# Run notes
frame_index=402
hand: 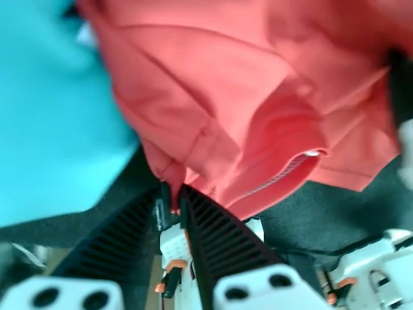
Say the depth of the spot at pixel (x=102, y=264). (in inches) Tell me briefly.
Around 3.3 inches.
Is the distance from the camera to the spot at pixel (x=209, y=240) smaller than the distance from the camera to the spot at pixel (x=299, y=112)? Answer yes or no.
Yes.
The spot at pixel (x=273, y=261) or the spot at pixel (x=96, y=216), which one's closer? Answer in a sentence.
The closer one is the spot at pixel (x=273, y=261).
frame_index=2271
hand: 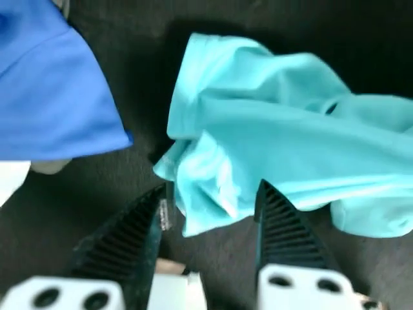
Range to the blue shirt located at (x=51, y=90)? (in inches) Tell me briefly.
Approximately 8.8 inches.
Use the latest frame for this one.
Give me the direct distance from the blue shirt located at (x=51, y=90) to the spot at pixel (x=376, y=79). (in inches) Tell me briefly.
Somewhere around 9.5 inches.
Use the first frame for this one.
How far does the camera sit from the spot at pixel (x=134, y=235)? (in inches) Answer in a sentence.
It's about 3.8 inches away.
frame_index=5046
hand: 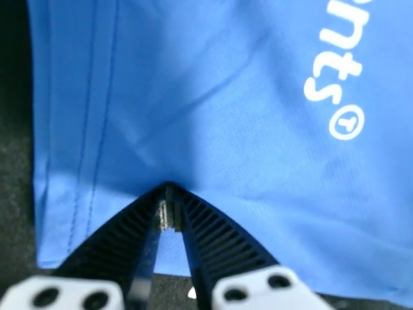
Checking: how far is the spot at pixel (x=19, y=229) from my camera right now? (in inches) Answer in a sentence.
That's 5.6 inches.
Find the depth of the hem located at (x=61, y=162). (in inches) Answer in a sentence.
I'd estimate 4.9 inches.
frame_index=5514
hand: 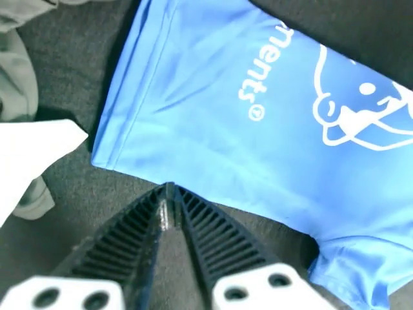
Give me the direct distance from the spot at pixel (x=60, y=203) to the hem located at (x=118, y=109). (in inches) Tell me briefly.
Around 4.1 inches.
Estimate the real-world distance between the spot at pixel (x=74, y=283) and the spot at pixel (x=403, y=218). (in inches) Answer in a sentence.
My estimate is 10.0 inches.
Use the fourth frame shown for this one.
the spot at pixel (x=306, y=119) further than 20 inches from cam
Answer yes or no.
No.
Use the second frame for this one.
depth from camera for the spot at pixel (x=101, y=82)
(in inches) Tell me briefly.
Depth: 8.8 inches.
